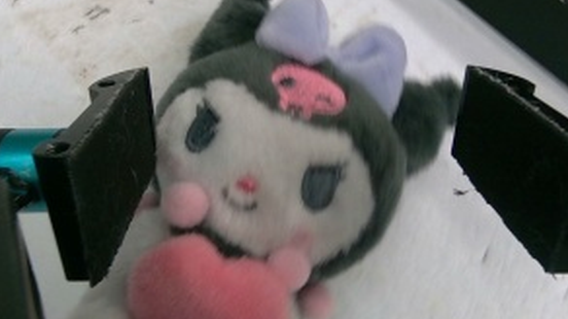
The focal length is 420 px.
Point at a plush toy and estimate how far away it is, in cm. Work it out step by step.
Pixel: (298, 129)
Endpoints: (157, 153), (362, 256)
Size in pixels = sqrt((362 - 157)^2 + (256 - 153)^2) = 229 px
True size ≈ 5.8 cm
Depth = focal length * true size / size in pixels = 420 * 5.8 / 229 = 10.6 cm
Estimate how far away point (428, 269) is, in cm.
13.6
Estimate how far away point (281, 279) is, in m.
0.094
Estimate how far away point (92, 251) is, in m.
0.076
